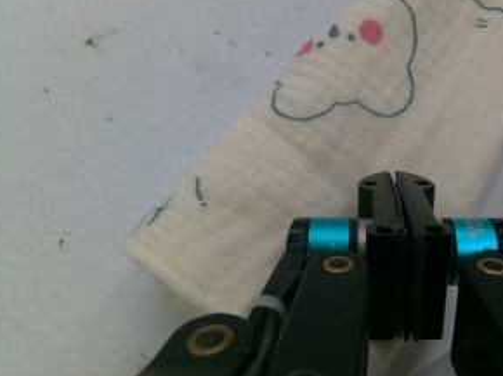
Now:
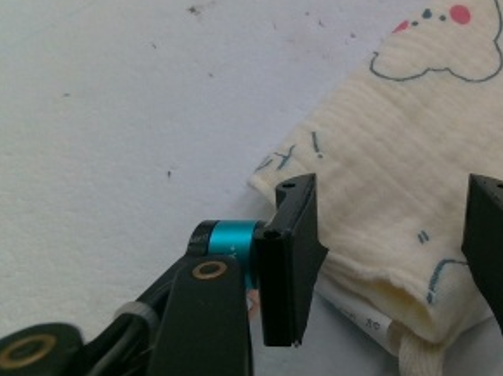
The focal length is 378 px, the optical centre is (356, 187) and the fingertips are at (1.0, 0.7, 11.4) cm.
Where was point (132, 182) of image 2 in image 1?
[20, 257]
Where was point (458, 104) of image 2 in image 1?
[368, 145]
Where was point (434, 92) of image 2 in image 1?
[342, 131]
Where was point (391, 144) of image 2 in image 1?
[294, 189]
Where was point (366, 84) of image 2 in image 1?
[267, 125]
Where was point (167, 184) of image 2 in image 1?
[59, 255]
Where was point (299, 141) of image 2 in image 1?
[180, 189]
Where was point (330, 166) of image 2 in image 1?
[217, 213]
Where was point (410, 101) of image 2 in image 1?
[316, 145]
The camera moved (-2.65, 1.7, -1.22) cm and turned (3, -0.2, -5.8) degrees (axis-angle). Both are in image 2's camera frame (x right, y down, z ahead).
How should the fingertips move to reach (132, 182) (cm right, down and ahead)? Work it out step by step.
Match in image 1: (20, 257)
Lens distortion: small
Corrected for the turn = (20, 257) rotated by (-3, 0.2, 5.8) degrees = (13, 243)
Parallax in x = 13 - 132 = -119 px
Pixels from centre = 13 - 356 = -343 px
Depth = (focal length × move right - pixels from centre × move ahead) / parallax = (378 × (-2.65) - (-343) × (-1.22)) / (-119) = (-1001.7 - 418.46) / (-119) = -1420.16 / (-119) = 11.9 cm
Right of the camera = (x - centre x) × depth / focal length = (132 - 356) × 11.9 / 378 = -7.1 cm
Down from the camera = (y - centre y) × depth / focal length = (182 - 187) × 11.9 / 378 = -0.2 cm
From the fingertips = (right, down, depth) - fingertips = (-7.1, -0.2, 11.9) - (1.0, 0.7, 11.4) = (-8.1, -0.9, 0.5) cm
Is that point where the fingertips would close? no
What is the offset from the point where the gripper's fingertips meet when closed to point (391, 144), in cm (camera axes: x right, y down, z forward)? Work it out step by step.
Match in image 1: (294, 189)
Lens distortion: small
Corrected for the turn = (294, 189) rotated by (-3, 0.2, 5.8) degrees = (294, 203)
Parallax in x = 294 - 391 = -97 px
Pixels from centre = 294 - 356 = -62 px
Depth = (focal length × move right - pixels from centre × move ahead) / parallax = (378 × (-2.65) - (-62) × (-1.22)) / (-97) = (-1001.7 - 75.64) / (-97) = -1077.34 / (-97) = 11.1 cm
Right of the camera = (x - centre x) × depth / focal length = (391 - 356) × 11.1 / 378 = 1.0 cm
Down from the camera = (y - centre y) × depth / focal length = (144 - 187) × 11.1 / 378 = -1.3 cm
From the fingertips = (right, down, depth) - fingertips = (1.0, -1.3, 11.1) - (1.0, 0.7, 11.4) = (0.0, -2.0, -0.3) cm
Is that point where the fingertips would close? no
